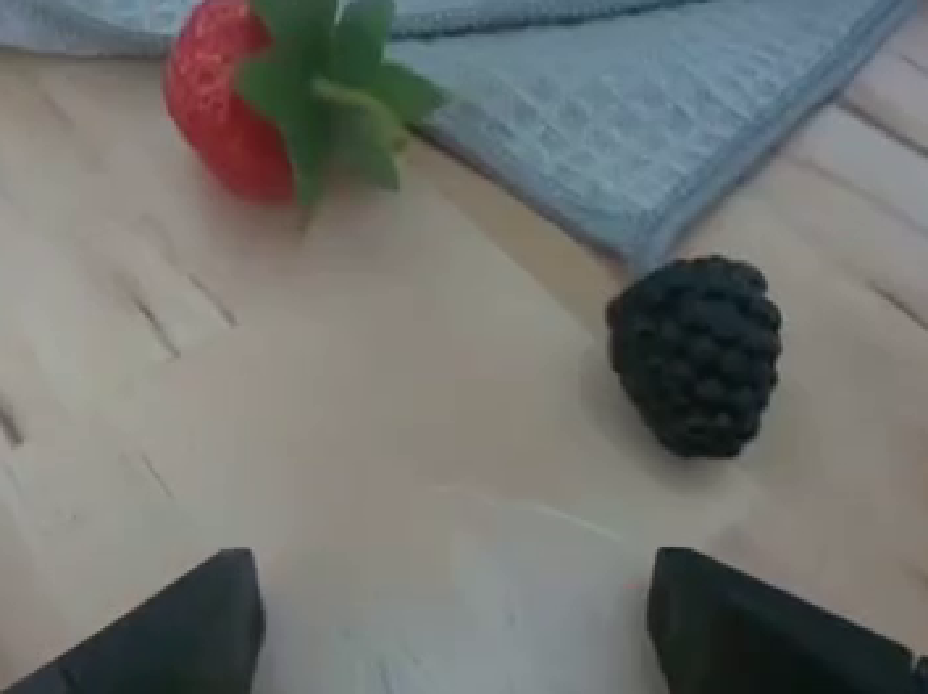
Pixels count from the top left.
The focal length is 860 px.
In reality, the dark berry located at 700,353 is 0.021 m wide.
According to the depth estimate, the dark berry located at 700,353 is 0.111 m from the camera.
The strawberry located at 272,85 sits 0.126 m from the camera.
